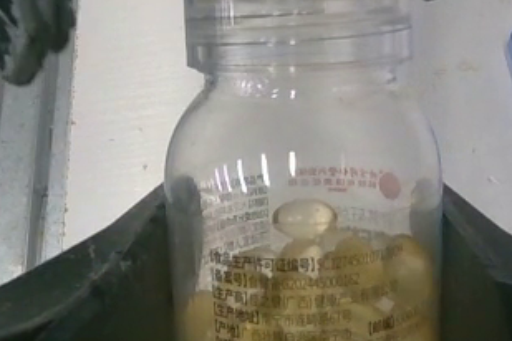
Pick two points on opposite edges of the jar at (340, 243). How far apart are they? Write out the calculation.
Actual size ≈ 4.7 cm
Edge pixels: (171, 243), (439, 243)
Size in the image = 439 - 171 = 268 px
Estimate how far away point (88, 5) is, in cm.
34.8
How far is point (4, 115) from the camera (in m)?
0.336
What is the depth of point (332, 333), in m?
0.101
